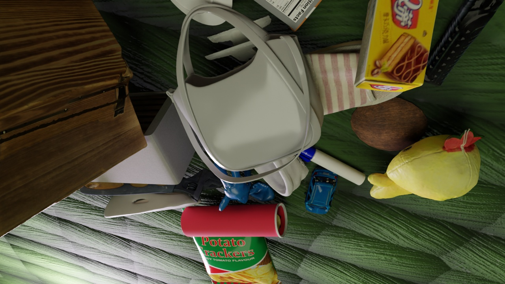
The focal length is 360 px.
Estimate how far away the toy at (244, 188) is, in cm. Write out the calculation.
Opposite edges: (215, 164), (274, 197)
Physical span across the line of sight ≈ 13.4 cm
Apparent span = sqrt((274 - 215)^2 + (197 - 164)^2) = 68 px
Distance from the camera = focal length * physical span / apparent span = 360 * 13.4 / 68 = 70.9 cm
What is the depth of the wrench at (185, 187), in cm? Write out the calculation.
Opposite edges: (82, 193), (215, 175)
Physical span across the line of sight ≈ 26.4 cm
Apparent span = sqrt((215 - 82)^2 + (193 - 175)^2) = 134 px
Distance from the camera = focal length * physical span / apparent span = 360 * 26.4 / 134 = 70.9 cm
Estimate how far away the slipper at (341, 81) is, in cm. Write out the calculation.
Opposite edges: (326, 113), (394, 92)
Physical span across the line of sight ≈ 10.2 cm
Apparent span = sqrt((394 - 326)^2 + (113 - 92)^2) = 71 px
Distance from the camera = focal length * physical span / apparent span = 360 * 10.2 / 71 = 51.7 cm
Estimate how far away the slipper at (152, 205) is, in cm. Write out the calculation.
Opposite edges: (104, 212), (200, 200)
Physical span across the line of sight ≈ 21.8 cm
Apparent span = sqrt((200 - 104)^2 + (212 - 200)^2) = 97 px
Distance from the camera = focal length * physical span / apparent span = 360 * 21.8 / 97 = 80.9 cm
